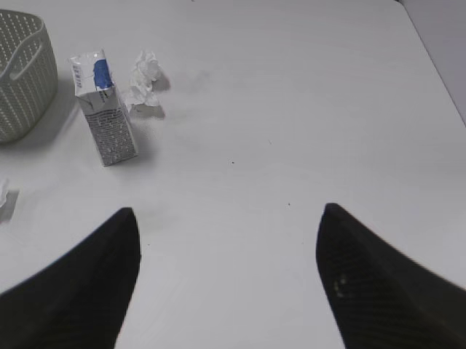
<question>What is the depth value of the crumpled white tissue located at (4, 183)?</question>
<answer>0.357m.</answer>
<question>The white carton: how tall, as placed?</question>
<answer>0.101m.</answer>
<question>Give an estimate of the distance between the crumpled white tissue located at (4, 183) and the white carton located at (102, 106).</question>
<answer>0.131m.</answer>
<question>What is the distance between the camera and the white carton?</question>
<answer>0.331m.</answer>
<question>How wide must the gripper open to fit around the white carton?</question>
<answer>0.035m.</answer>
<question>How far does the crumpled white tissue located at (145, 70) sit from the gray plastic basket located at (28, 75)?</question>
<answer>0.127m.</answer>
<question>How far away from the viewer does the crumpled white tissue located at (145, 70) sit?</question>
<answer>0.443m.</answer>
